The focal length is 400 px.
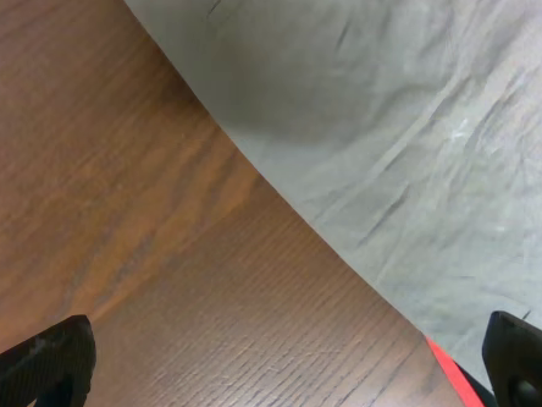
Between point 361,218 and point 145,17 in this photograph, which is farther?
point 145,17

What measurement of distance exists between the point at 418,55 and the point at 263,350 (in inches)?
8.36

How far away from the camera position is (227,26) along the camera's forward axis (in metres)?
0.26

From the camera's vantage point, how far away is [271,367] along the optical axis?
0.859 ft

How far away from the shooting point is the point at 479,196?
241 mm

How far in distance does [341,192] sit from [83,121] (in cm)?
18.2

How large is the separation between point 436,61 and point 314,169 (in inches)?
3.97

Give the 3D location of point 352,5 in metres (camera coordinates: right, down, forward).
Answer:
(0.050, -0.121, 0.238)

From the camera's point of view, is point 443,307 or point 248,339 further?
point 248,339

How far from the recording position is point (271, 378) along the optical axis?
0.856 ft

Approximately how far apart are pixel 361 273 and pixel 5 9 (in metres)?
0.30

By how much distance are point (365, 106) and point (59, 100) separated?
0.21 metres

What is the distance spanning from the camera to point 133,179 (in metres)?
0.27

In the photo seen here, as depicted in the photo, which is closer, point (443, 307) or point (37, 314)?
point (443, 307)

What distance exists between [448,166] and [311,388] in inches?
6.60

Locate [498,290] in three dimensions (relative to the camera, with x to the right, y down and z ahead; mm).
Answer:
(142, 54, 240)

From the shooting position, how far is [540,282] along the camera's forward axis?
0.24m

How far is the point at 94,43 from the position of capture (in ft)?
0.92

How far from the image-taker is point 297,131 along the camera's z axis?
9.63 inches

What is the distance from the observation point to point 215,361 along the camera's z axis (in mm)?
262

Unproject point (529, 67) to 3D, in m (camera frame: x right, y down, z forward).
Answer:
(0.164, -0.086, 0.243)
